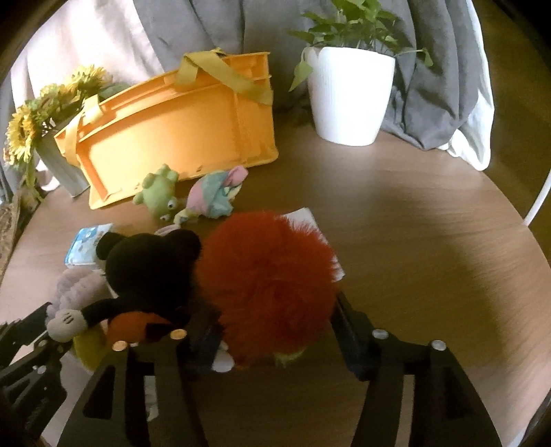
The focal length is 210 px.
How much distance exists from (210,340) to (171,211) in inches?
6.39

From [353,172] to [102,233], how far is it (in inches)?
11.69

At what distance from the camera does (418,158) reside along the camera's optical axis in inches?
10.86

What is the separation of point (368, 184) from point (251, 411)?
243 millimetres

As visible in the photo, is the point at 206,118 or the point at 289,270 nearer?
the point at 289,270

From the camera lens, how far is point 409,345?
0.219 ft

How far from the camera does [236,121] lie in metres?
0.21

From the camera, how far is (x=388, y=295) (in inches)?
5.44

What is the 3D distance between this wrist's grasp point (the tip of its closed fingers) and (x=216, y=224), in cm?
9.8

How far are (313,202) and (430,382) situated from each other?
0.605 feet

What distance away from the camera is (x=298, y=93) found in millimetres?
362

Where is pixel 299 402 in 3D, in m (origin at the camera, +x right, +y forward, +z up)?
(0.012, 0.096, -0.097)

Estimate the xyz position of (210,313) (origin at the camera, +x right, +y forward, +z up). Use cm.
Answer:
(-3.0, 8.7, -3.4)

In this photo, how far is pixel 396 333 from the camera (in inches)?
4.65

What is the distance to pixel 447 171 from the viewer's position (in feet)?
0.83

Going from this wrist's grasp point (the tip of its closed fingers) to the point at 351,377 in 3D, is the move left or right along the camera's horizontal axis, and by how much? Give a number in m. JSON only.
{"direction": "right", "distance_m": 0.044}

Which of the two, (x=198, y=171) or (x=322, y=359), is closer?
(x=322, y=359)

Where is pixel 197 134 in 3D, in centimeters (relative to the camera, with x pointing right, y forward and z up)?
(-9.2, 20.9, 11.6)

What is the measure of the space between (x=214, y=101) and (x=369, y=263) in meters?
0.22

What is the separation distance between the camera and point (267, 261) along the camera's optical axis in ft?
0.28

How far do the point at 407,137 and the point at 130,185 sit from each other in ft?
1.53

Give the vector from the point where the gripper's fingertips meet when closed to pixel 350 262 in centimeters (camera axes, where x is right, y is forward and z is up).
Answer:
(5.5, 3.0, 1.6)

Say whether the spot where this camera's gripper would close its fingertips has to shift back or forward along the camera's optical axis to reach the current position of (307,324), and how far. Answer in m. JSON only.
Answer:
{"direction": "back", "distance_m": 0.049}

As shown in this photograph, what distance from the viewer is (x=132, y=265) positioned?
10.9 cm

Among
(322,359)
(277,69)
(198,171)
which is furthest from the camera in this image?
(277,69)

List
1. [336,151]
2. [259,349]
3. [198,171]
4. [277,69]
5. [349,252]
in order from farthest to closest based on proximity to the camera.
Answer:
[277,69] > [336,151] > [198,171] > [349,252] > [259,349]

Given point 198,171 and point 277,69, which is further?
point 277,69
